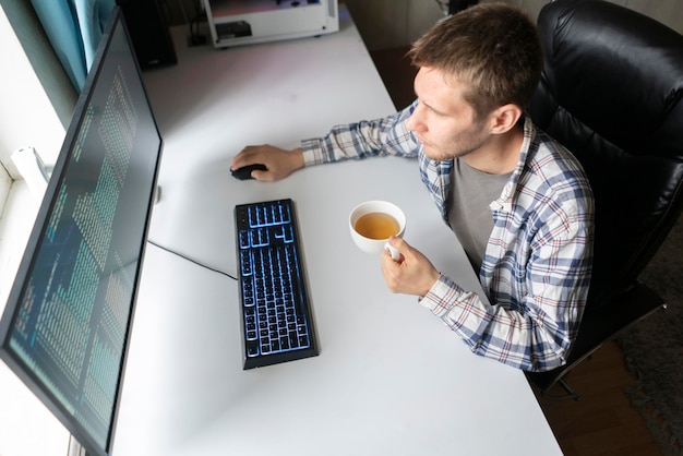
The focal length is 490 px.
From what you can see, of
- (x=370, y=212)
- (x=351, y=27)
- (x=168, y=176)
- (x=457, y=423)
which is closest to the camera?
(x=457, y=423)

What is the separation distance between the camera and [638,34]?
0.87 meters

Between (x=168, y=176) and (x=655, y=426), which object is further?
(x=655, y=426)

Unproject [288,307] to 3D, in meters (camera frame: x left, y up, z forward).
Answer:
(0.10, -0.14, 0.90)

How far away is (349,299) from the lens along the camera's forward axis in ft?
3.03

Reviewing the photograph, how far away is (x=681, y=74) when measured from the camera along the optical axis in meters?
0.80

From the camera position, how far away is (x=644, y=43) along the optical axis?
0.86 m

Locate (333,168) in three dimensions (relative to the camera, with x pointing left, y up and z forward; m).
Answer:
(0.02, 0.15, 1.21)

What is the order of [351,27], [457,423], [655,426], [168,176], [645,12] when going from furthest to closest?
[645,12] → [351,27] → [655,426] → [168,176] → [457,423]

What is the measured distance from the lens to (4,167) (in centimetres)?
117

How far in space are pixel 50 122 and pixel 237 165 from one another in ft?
1.44

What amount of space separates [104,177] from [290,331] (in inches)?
15.6

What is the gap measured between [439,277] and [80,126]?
0.61 meters

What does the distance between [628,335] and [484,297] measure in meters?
1.00

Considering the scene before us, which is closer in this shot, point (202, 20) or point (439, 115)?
point (439, 115)

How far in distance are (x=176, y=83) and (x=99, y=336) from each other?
105 cm

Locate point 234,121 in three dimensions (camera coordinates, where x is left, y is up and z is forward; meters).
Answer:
(0.30, 0.29, 1.36)

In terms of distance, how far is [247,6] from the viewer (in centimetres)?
160

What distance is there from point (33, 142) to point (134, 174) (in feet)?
1.34

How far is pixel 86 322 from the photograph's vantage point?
2.05 feet

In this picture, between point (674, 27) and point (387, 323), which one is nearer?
point (387, 323)

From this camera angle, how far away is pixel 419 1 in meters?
2.00

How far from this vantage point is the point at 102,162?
0.77 m
